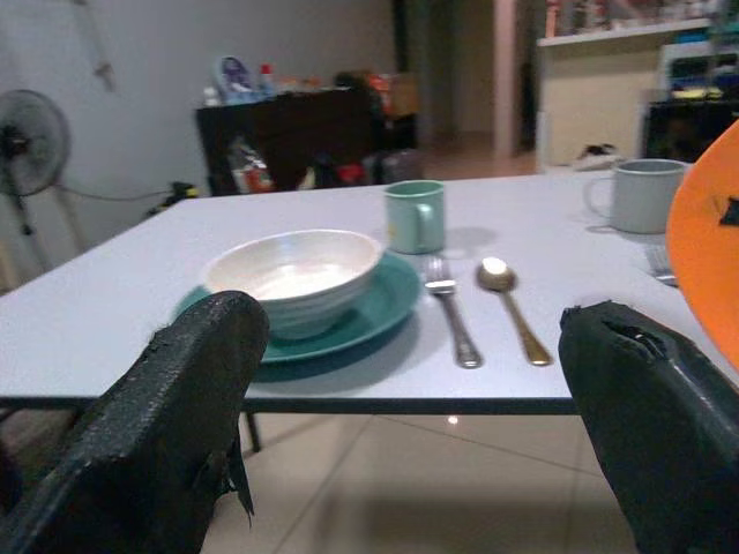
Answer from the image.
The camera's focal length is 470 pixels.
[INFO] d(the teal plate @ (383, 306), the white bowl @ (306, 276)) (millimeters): 84
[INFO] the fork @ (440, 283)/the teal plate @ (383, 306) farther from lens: fork
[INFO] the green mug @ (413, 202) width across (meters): 0.07
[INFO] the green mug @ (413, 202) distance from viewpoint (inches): 22
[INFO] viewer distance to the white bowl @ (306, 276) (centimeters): 46
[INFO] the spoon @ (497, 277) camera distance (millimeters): 480
